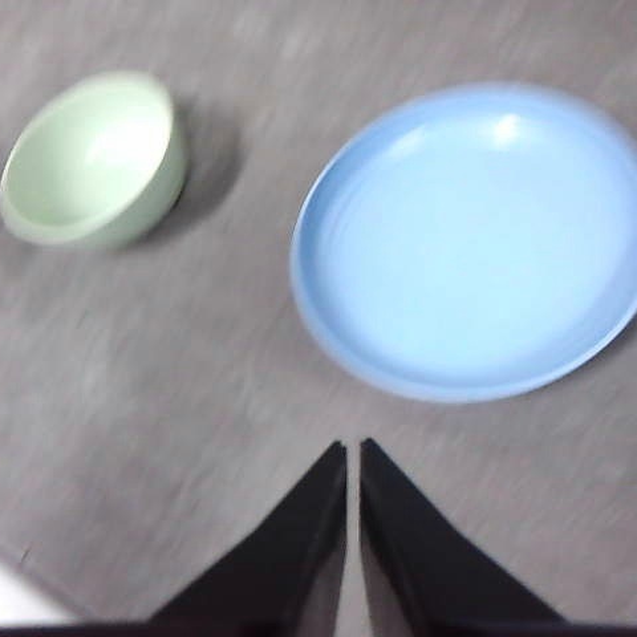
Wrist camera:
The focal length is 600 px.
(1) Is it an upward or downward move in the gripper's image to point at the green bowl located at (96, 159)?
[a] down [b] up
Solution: [b]
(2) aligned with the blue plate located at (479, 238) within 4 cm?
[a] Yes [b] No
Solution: [b]
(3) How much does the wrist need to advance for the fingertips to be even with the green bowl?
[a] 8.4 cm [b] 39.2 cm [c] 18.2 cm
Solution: [b]
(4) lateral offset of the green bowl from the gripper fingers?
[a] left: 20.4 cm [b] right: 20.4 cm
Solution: [a]
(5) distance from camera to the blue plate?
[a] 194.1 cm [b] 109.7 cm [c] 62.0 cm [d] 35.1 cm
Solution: [d]
